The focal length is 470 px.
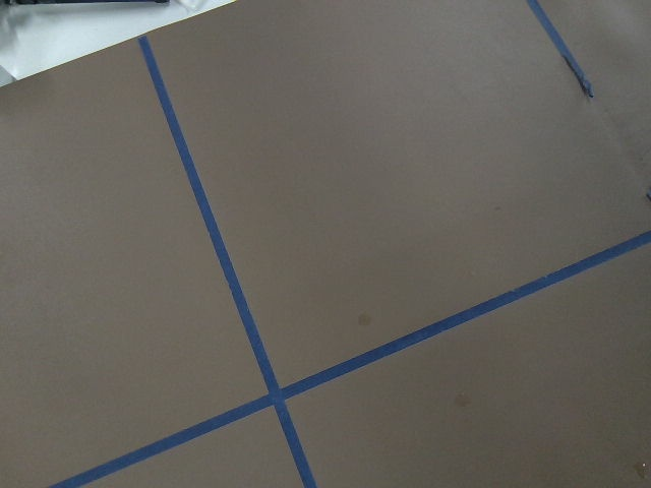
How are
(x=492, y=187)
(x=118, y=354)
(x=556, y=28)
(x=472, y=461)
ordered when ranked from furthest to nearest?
(x=556, y=28), (x=492, y=187), (x=118, y=354), (x=472, y=461)

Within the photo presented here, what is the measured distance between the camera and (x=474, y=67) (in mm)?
489

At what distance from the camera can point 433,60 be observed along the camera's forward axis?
49.2 centimetres

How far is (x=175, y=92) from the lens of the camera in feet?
1.606

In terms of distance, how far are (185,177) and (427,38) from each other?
290 mm

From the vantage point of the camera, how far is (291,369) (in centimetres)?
42.4

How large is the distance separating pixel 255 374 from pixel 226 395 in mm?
31

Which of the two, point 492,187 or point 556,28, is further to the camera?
point 556,28

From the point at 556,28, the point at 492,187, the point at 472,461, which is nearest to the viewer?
the point at 472,461

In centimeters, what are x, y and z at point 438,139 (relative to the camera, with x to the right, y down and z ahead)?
(11.2, -10.7, 47.1)

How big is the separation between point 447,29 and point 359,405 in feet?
1.283

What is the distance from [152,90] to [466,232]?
13.74 inches

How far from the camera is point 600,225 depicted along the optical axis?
0.448 metres

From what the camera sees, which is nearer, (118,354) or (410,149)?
(118,354)

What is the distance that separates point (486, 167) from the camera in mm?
464

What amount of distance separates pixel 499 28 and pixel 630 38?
136 millimetres

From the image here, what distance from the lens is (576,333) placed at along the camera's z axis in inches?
16.75

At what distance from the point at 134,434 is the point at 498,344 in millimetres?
332

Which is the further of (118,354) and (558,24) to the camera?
(558,24)

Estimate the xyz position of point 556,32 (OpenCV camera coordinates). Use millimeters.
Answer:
(243, -226, 496)

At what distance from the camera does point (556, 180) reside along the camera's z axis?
0.459 metres

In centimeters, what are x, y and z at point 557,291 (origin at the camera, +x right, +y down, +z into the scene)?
(21.3, 4.1, 43.5)

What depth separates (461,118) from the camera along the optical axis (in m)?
0.476
